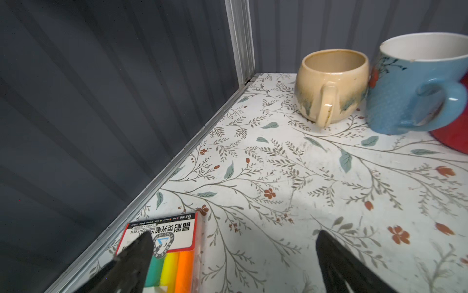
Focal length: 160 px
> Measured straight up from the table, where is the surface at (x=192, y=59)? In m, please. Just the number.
0.096
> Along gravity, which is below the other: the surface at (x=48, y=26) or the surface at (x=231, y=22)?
surface at (x=231, y=22)
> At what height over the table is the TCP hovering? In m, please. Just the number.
0.094
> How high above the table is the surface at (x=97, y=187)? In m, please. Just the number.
0.024
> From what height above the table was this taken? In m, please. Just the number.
0.194
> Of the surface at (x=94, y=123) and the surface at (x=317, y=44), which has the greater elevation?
surface at (x=94, y=123)
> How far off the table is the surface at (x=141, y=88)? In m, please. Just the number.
0.102
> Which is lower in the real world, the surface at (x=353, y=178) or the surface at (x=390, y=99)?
surface at (x=353, y=178)
